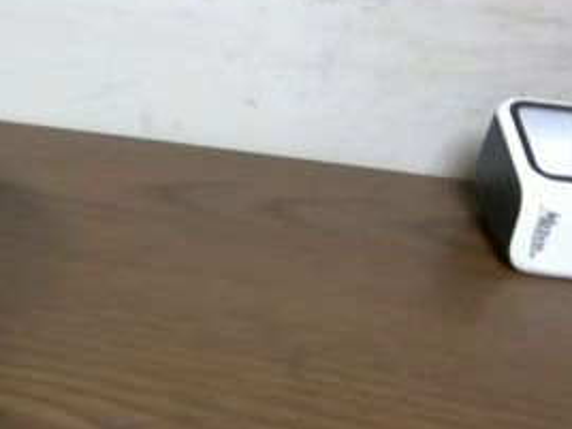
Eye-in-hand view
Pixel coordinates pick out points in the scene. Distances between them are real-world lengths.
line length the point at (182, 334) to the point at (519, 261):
25 cm
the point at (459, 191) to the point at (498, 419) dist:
28 cm
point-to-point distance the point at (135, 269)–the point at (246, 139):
23 cm
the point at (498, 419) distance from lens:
38 cm
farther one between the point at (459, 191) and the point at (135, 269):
the point at (459, 191)
